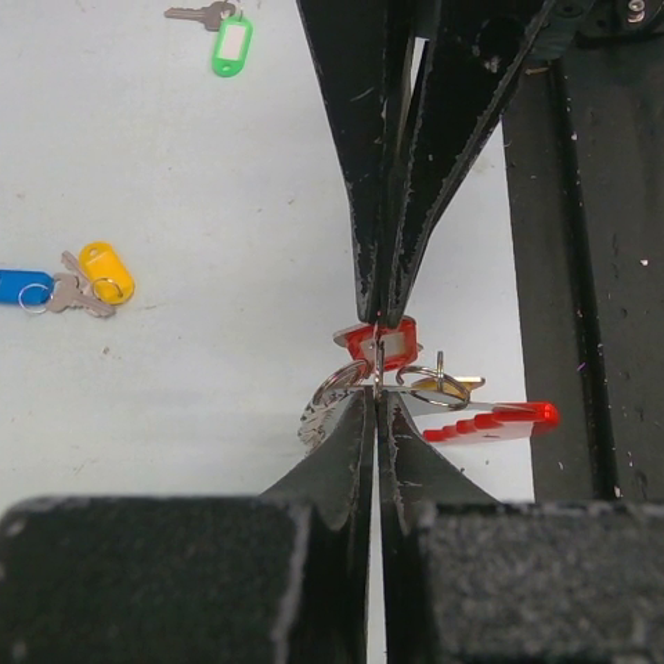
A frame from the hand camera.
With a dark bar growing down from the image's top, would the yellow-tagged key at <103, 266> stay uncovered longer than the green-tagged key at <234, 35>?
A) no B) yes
B) yes
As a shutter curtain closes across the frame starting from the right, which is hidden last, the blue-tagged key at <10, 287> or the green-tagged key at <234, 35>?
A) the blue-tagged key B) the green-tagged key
A) the blue-tagged key
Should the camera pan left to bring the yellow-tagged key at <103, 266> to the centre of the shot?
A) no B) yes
B) yes
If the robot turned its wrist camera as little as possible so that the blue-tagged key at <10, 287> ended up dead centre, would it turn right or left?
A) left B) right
A) left
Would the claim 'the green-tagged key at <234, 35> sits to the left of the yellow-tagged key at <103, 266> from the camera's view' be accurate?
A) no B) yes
A) no
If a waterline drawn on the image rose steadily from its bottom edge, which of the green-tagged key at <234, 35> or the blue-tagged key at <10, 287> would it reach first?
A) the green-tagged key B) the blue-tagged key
B) the blue-tagged key
